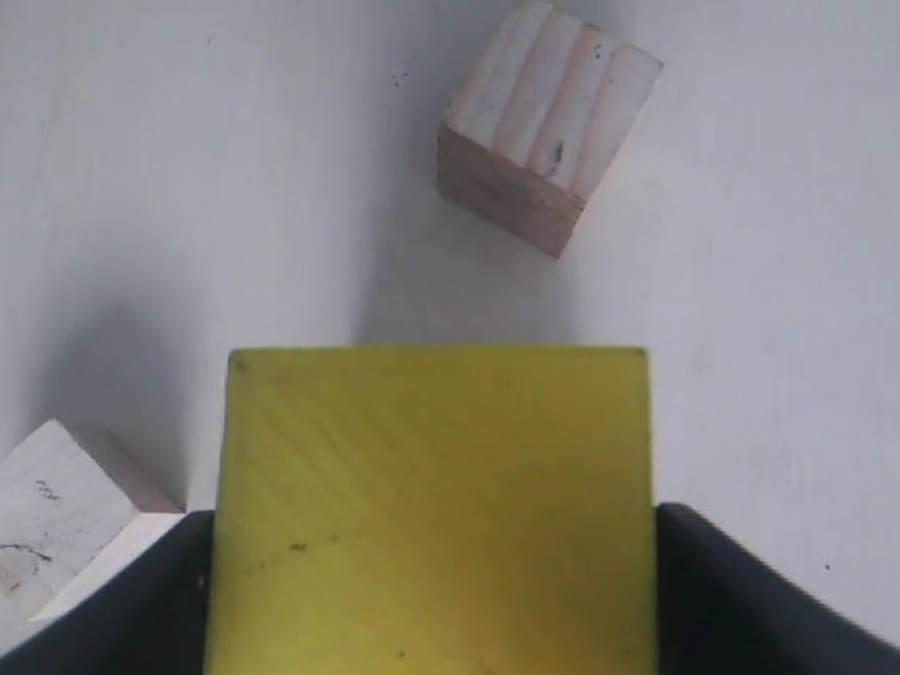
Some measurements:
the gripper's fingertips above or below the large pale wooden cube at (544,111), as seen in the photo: Below.
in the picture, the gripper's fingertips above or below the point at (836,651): Above.
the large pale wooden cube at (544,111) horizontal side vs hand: Right.
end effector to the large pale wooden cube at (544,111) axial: 14 centimetres.
